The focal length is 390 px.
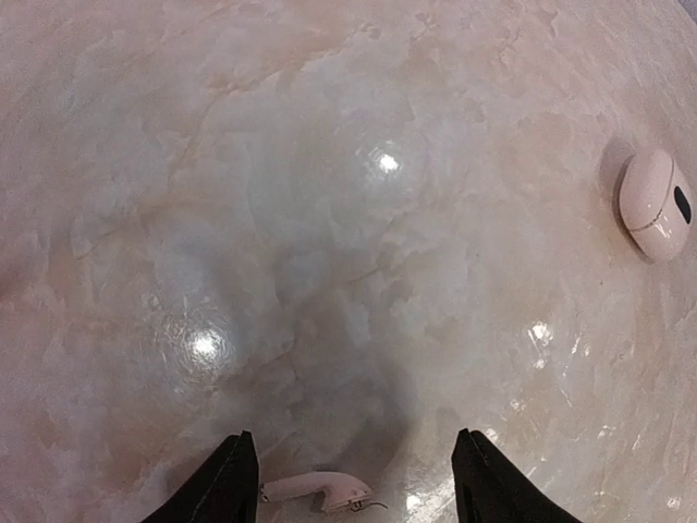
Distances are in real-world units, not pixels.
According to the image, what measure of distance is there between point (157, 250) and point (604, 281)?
169 mm

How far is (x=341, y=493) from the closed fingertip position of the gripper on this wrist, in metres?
0.019

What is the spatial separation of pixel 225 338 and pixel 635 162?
0.605 ft

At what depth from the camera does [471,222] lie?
5.04 inches

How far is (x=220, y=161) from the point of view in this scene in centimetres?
11.4

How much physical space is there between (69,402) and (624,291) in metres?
0.216

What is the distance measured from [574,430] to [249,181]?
15.1cm

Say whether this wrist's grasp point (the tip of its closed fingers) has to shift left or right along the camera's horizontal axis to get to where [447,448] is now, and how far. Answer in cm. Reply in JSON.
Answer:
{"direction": "right", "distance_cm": 3.0}

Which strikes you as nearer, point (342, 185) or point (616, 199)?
point (342, 185)

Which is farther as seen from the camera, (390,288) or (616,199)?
(616,199)

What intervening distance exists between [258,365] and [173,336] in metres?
0.026

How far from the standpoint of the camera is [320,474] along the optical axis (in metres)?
0.104

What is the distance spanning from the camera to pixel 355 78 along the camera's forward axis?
0.129 m

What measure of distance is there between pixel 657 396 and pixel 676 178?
0.105 m

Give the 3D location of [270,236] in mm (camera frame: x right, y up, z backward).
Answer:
(-24, 8, -113)

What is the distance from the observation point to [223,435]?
100mm

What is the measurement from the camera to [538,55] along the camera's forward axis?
0.506 feet

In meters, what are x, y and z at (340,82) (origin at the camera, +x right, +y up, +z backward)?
(-0.003, 0.064, -0.127)

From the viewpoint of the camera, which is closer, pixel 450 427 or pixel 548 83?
pixel 450 427

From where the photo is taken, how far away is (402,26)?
0.138 m

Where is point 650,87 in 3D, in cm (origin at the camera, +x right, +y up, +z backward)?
(19.6, 11.4, -17.8)

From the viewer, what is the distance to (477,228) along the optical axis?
128 millimetres

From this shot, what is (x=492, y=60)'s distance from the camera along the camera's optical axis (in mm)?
146

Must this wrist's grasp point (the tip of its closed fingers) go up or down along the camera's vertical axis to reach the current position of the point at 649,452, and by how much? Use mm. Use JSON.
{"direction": "down", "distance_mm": 43}

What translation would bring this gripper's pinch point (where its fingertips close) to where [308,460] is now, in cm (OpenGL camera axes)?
(-1.3, -0.8, -1.0)
